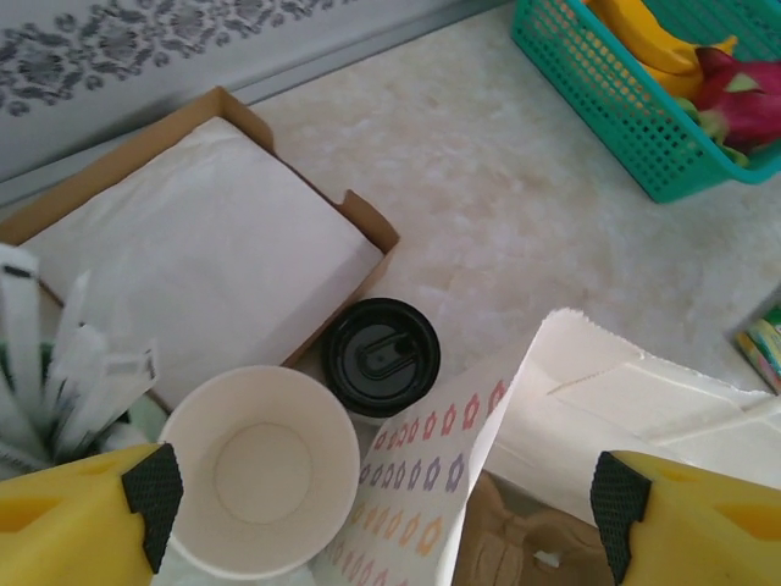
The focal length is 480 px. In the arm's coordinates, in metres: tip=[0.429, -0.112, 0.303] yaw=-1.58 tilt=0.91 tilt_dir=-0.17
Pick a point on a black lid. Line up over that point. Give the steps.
Black lid: pixel (381, 347)
Where the gripper would land: (317, 503)
Error right in the image ≈ 0.050 m
Error up in the image ≈ 0.117 m
Image right, in the arm's axes = (cos(yaw), sin(yaw)) = (cos(-1.58), sin(-1.58)) = (-0.009, -1.000)
Image up, in the arm's axes = (-sin(yaw), cos(yaw)) = (1.000, -0.009)
Move = error right · image right + error up · image up = 0.050 · (-0.009, -1.000) + 0.117 · (1.000, -0.009) = (0.117, -0.051) m
New position = tip + move = (0.429, -0.112) + (0.117, -0.051) = (0.546, -0.163) m
Distance to move = √(0.117² + (-0.051)²) = 0.128 m
Lined up before moving (within 0.02 m)? 0.128 ≥ 0.02, so no
